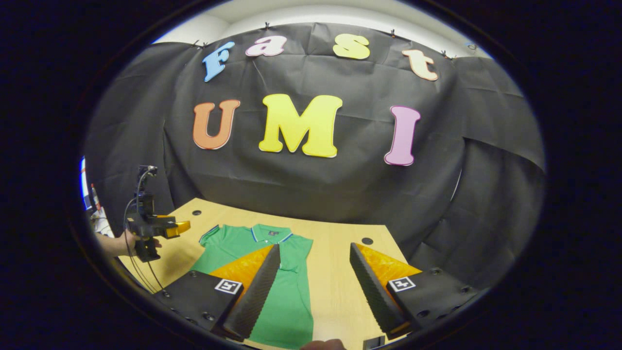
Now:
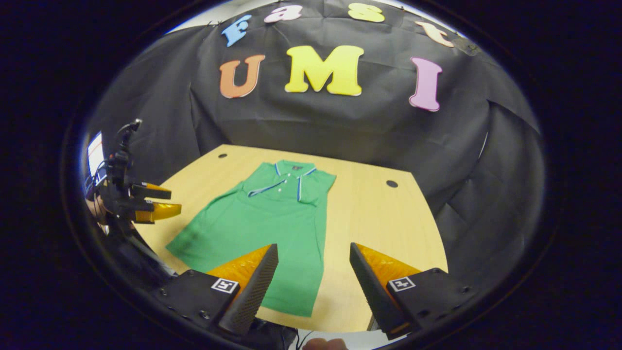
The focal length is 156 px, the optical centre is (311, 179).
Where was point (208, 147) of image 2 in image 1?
[182, 199]
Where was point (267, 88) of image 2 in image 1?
[240, 142]
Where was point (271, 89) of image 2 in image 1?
[245, 145]
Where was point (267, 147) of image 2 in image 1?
[240, 205]
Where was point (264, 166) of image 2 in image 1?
[240, 229]
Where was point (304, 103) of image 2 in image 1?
[279, 164]
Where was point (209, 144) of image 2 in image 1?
[182, 196]
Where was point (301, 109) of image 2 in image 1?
[275, 170]
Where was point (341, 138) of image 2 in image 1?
[316, 200]
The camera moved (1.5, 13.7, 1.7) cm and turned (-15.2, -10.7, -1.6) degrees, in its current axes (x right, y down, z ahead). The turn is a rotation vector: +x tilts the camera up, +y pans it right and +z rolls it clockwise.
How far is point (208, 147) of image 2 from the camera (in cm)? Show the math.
Same point in image 1: (182, 199)
Lens distortion: too large to triangulate
Depth by eye: about 80.3 cm
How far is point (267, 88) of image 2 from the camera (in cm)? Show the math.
Same point in image 1: (240, 142)
Lens distortion: too large to triangulate
Depth by eye: about 62.4 cm
